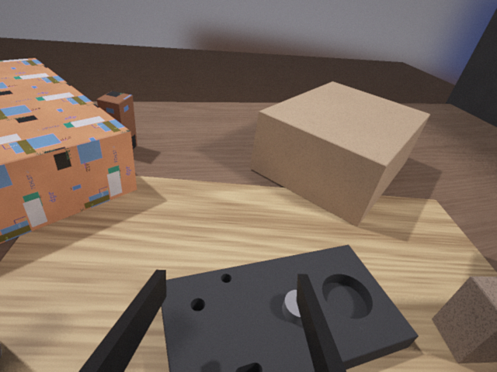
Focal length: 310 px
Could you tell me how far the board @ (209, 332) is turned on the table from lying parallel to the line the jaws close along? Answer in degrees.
21

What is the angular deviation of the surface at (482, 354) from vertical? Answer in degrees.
0

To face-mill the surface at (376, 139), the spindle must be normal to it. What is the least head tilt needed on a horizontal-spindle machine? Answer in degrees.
90

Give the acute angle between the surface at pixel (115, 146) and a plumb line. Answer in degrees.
0

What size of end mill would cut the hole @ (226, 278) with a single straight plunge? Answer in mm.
8

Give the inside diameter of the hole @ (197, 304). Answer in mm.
10

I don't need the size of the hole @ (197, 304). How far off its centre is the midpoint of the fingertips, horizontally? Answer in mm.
31

